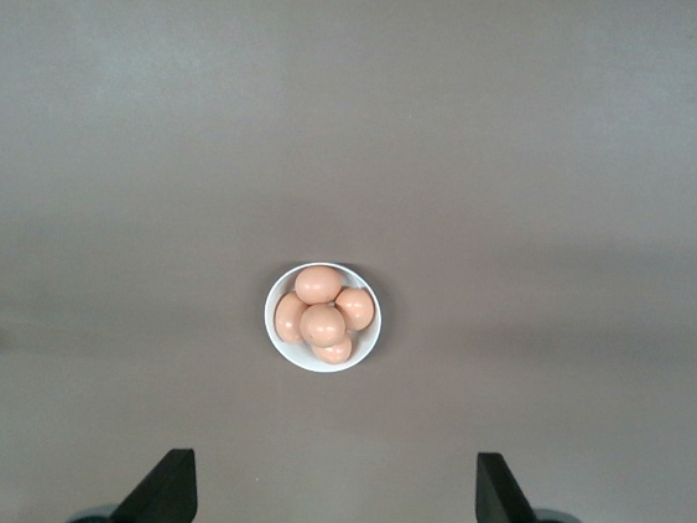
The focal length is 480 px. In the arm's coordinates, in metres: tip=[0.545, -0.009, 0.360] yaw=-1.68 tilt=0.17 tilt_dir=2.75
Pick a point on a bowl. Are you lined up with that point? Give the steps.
Bowl: at (296, 353)
Spot straight below the gripper: (374, 251)
Offset right in the image ≈ -0.082 m
Offset up in the image ≈ -0.104 m
Image right, in the arm's axes = (cos(yaw), sin(yaw)) = (cos(-1.68), sin(-1.68)) = (-0.109, -0.994)
Image up, in the arm's axes = (-sin(yaw), cos(yaw)) = (0.994, -0.109)
Move = offset right × image right + offset up × image up = -0.082 × (-0.109, -0.994) + (-0.104) × (0.994, -0.109) = (-0.094, 0.093) m
New position = tip + move = (0.545, -0.009) + (-0.094, 0.093) = (0.451, 0.084) m
Length of the move = √((-0.094)² + 0.093²) = 0.132 m
Lined up (within 0.02 m)? 0.132 ≥ 0.02, so no
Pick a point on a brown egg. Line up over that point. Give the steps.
Brown egg: at (357, 305)
Spot straight below the gripper: (374, 251)
Offset right in the image ≈ -0.016 m
Offset up in the image ≈ -0.047 m
Image right, in the arm's axes = (cos(yaw), sin(yaw)) = (cos(-1.68), sin(-1.68)) = (-0.109, -0.994)
Image up, in the arm's axes = (-sin(yaw), cos(yaw)) = (0.994, -0.109)
Move = offset right × image right + offset up × image up = -0.016 × (-0.109, -0.994) + (-0.047) × (0.994, -0.109) = (-0.045, 0.021) m
New position = tip + move = (0.545, -0.009) + (-0.045, 0.021) = (0.500, 0.012) m
Length of the move = √((-0.045)² + 0.021²) = 0.050 m
Lined up already (within 0.02 m)? 0.050 ≥ 0.02, so no
